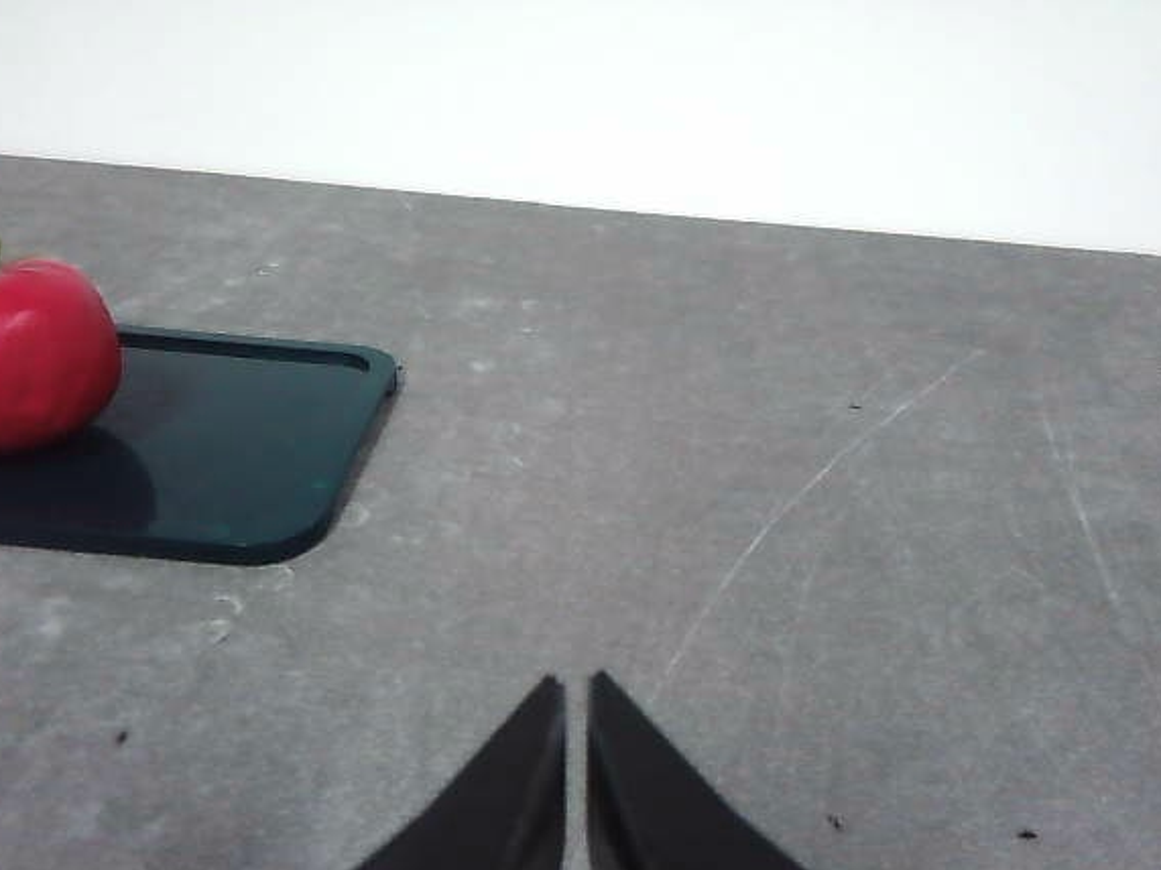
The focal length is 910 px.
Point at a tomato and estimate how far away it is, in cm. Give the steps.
Pixel: (7, 352)
Opposite edges: (14, 261), (14, 450)
Apparent span = 450 − 261 = 189 px
True span ≈ 7.0 cm
Distance from the camera = focal length × true span ÷ apparent span = 910 × 7.0 ÷ 189 = 33.7 cm
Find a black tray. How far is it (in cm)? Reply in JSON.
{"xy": [212, 458], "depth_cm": 36.6}
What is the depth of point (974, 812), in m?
0.256
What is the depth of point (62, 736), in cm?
25.4
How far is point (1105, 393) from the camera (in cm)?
49.1
